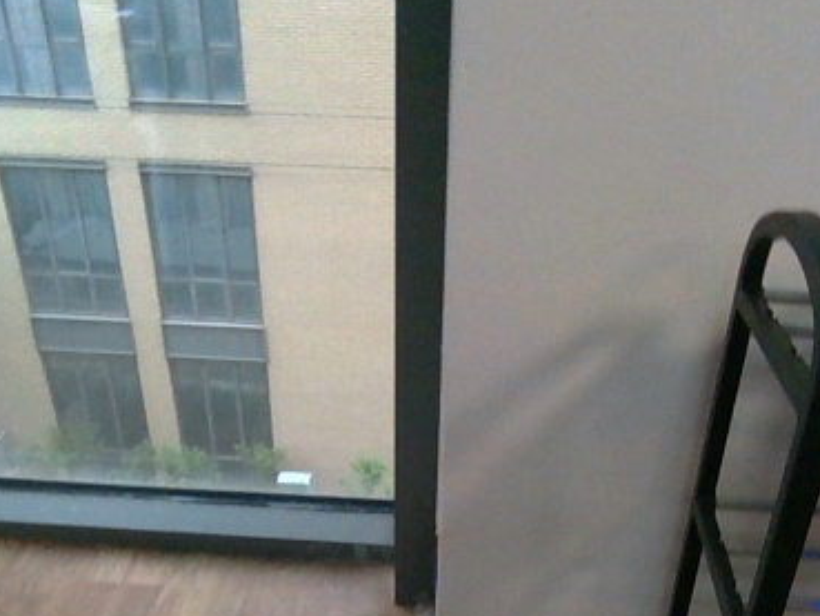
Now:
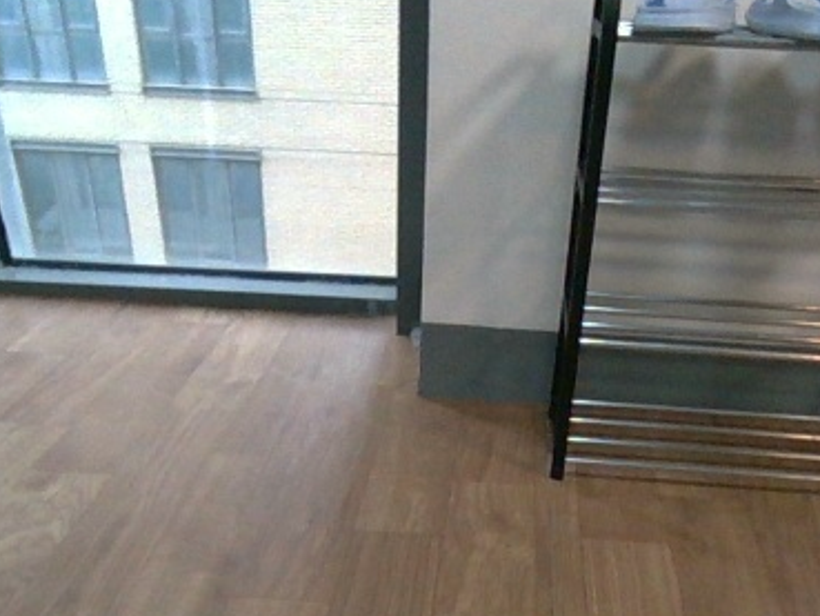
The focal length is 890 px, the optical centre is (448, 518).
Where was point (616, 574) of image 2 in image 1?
hidden
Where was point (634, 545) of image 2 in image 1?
hidden
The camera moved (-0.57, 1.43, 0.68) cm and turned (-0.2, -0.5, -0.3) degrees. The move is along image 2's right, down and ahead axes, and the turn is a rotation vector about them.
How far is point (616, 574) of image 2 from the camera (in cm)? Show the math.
In image 1: hidden, so can't triangulate
Estimated depth ~ 97.6 cm
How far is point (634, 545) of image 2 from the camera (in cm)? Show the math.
In image 1: hidden, so can't triangulate
Estimated depth ~ 103.2 cm
